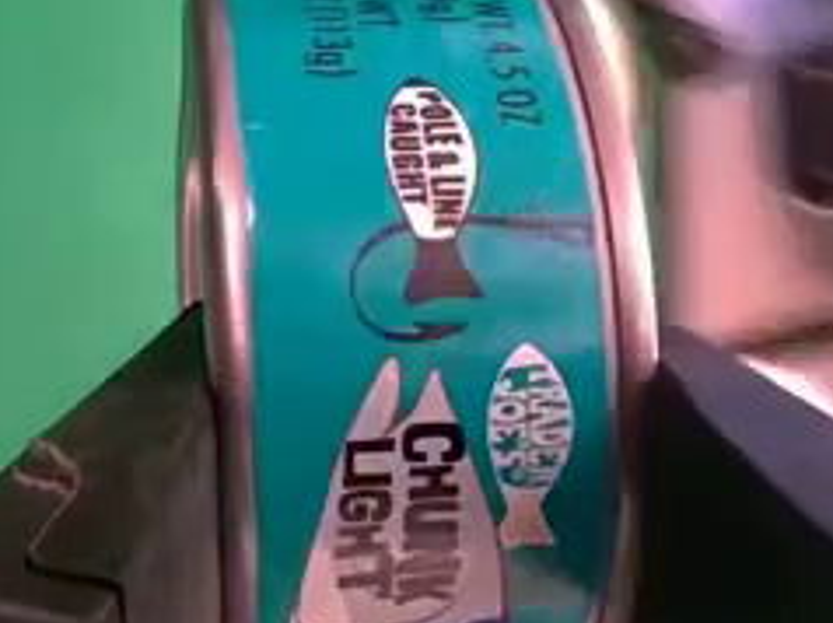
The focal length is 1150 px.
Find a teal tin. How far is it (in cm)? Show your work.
Location: (418, 281)
Opposite edges: (210, 344), (652, 300)
Apparent size = √((652 - 210)² + (344 - 300)²) = 444 px
True size ≈ 3.5 cm
Depth = focal length · true size / apparent size = 1150 · 3.5 / 444 = 9.1 cm
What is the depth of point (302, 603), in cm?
8.5
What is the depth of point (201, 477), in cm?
7.6
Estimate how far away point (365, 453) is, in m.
0.084
